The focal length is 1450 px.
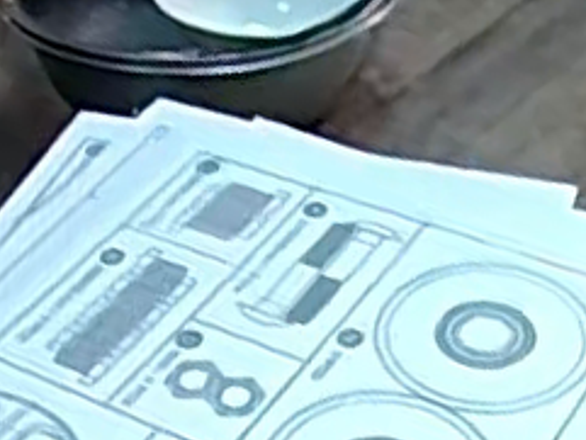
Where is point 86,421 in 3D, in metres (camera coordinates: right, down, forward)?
(-0.069, 0.067, 0.487)

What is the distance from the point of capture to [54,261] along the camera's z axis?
566 mm

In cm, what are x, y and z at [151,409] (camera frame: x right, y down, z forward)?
(-4.7, 6.3, 48.9)

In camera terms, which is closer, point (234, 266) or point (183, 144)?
point (234, 266)

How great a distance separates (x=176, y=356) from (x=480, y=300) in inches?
4.31

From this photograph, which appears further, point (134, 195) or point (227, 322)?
point (134, 195)

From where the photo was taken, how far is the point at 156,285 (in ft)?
1.779

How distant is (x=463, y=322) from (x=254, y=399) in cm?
8.0

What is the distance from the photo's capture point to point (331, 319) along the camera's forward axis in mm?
518

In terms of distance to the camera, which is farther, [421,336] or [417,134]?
[417,134]

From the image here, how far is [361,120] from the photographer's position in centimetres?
92.9

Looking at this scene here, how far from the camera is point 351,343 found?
50.7 cm

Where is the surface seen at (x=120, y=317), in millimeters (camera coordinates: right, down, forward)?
(-63, 35, 528)

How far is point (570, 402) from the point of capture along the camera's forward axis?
47.7cm

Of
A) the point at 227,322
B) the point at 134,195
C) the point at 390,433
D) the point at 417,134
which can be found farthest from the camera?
the point at 417,134

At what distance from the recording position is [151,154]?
0.617 meters

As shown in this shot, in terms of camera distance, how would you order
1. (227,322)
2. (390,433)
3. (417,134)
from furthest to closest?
(417,134), (227,322), (390,433)

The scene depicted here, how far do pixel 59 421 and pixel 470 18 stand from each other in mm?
608

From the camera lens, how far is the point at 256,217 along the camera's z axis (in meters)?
0.570

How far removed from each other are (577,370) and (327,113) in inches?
18.66

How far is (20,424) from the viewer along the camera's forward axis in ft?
1.602

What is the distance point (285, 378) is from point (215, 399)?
1.02 inches

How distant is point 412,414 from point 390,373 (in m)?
0.021
